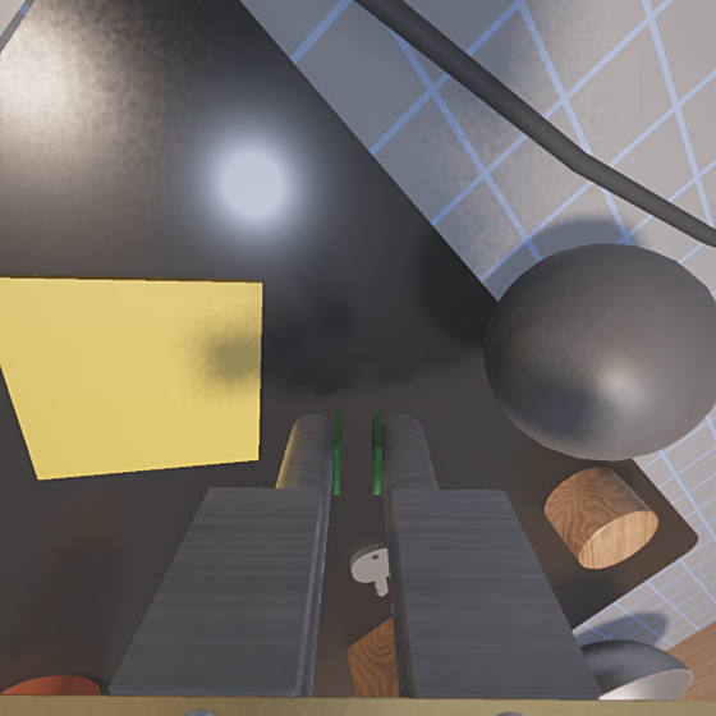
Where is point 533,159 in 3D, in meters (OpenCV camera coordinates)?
(0.054, -0.062, 0.140)

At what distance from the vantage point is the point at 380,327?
15.7 cm

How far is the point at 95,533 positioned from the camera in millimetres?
174

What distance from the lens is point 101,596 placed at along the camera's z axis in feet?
0.64

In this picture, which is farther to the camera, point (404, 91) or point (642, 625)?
point (642, 625)

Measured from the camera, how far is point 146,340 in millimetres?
134

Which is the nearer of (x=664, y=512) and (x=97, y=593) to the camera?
(x=97, y=593)

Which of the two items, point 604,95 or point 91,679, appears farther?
point 91,679

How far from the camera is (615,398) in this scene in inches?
4.46

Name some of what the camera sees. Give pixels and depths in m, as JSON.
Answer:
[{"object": "bowl", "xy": [636, 665], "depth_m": 0.334}, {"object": "tile", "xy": [132, 370], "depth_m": 0.138}, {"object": "key", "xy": [372, 567], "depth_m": 0.229}, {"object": "ball", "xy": [604, 352], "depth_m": 0.112}, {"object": "cylinder", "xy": [600, 517], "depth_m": 0.218}]

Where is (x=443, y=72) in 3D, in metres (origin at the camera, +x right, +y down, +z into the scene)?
(0.023, -0.076, 0.121)

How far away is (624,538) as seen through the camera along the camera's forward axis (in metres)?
0.23

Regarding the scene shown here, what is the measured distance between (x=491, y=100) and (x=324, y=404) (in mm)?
110

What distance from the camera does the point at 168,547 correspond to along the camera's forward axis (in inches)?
7.41

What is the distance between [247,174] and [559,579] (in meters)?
0.31

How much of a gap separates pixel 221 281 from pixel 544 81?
0.355 ft

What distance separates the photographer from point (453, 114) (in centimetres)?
12.7

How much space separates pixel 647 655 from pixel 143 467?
1.298ft
